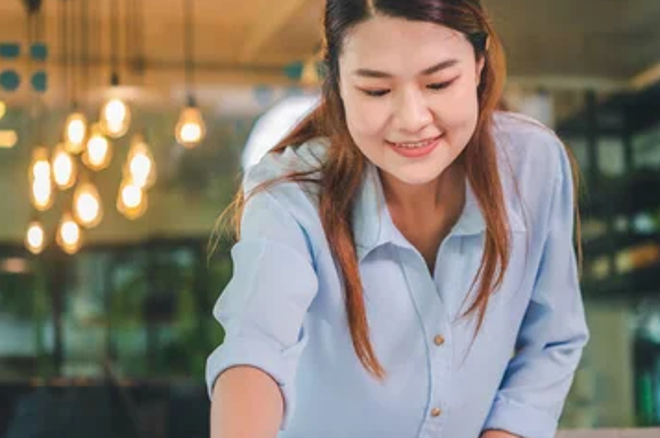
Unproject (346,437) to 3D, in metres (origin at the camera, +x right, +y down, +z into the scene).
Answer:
(0.02, 0.25, 1.78)

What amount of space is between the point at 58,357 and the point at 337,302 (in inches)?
108

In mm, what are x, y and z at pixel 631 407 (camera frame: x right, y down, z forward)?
(889, 556, 4508)

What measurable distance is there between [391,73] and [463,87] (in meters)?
0.09

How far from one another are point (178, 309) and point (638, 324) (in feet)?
4.49

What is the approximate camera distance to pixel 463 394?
1789 millimetres

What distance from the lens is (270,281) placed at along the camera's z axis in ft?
5.34

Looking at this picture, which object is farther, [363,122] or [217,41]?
[217,41]

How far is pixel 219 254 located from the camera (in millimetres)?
4604

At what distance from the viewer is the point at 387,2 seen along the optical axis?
1721 mm

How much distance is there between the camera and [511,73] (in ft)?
15.2

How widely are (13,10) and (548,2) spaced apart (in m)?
1.61

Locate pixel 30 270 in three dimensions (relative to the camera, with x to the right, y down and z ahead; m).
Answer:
(-0.86, 0.15, 4.38)

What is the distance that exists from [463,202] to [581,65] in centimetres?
290

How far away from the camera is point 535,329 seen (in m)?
1.88

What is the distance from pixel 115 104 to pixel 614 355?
167cm

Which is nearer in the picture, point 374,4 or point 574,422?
point 374,4

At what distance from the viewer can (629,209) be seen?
15.2 ft

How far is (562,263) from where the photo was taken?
1870 mm

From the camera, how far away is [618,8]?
470 centimetres

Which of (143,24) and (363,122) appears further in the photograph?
(143,24)
